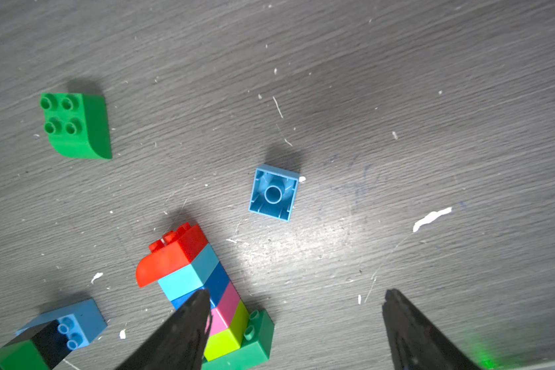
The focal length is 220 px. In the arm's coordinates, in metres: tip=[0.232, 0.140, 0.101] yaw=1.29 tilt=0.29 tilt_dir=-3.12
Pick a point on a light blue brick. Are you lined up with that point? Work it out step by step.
Light blue brick: at (273, 192)
Going straight down, the gripper lands at: (313, 215)
Offset right in the image ≈ -0.028 m
Offset up in the image ≈ 0.023 m
Image right, in the arm's axes = (cos(yaw), sin(yaw)) = (cos(1.29), sin(1.29)) = (0.277, 0.961)
Image up, in the arm's axes = (-sin(yaw), cos(yaw)) = (-0.961, 0.277)
Move = offset right × image right + offset up × image up = -0.028 × (0.277, 0.961) + 0.023 × (-0.961, 0.277) = (-0.030, -0.021) m
Goal = tip + move = (0.232, 0.140) + (-0.030, -0.021) = (0.202, 0.119) m
Distance to move = √((-0.030)² + (-0.021)²) = 0.037 m
Lined up (within 0.02 m)? 0.037 ≥ 0.02, so no
